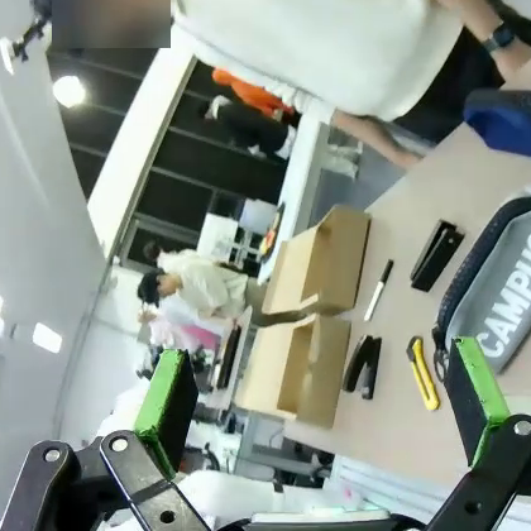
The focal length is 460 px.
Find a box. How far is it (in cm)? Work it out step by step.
Position in the image: (312, 249)
Endpoints: (307, 311), (326, 215)
Size in pixels = sqrt((326 - 307)^2 + (311 - 215)^2) = 98 px
True size: about 24.3 cm
Distance = focal length * true size / size in pixels = 460 * 24.3 / 98 = 114.1 cm
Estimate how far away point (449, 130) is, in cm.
95.2
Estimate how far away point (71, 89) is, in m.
4.515
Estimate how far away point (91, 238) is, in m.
4.771
